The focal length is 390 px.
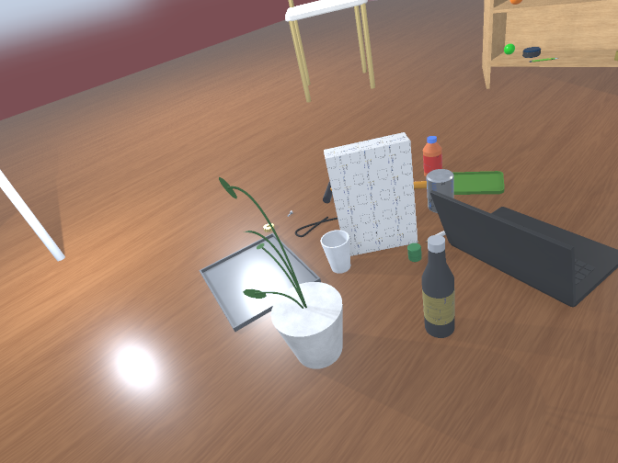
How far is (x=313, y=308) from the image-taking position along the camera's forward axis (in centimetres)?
75.7

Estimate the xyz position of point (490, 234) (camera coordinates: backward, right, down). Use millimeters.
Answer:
(-812, 385, 7)

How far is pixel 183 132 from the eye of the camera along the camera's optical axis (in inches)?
91.47

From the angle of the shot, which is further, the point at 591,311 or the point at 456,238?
the point at 456,238

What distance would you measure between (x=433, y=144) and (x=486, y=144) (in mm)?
296

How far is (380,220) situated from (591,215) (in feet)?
1.780

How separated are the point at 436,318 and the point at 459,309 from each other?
110mm

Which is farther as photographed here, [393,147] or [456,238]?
[456,238]

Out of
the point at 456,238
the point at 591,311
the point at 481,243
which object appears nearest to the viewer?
the point at 591,311

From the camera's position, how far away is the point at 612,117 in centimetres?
136.8

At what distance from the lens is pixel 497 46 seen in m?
2.147

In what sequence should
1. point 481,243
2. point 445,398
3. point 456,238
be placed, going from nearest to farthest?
point 445,398 → point 481,243 → point 456,238

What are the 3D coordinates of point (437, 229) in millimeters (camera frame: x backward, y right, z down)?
(-1074, 359, -7)

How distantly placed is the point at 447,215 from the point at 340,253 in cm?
26.9

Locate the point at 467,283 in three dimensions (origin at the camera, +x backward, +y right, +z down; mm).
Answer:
(-890, 368, 120)

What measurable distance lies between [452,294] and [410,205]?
0.311m

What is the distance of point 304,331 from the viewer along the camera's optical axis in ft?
2.345

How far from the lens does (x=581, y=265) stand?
33.07 inches

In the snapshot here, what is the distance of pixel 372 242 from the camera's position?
1.037m

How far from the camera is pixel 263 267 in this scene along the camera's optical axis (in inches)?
43.33

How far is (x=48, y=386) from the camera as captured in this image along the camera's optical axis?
923 millimetres

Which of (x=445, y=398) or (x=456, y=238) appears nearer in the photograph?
(x=445, y=398)

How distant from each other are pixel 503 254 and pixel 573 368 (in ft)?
0.828
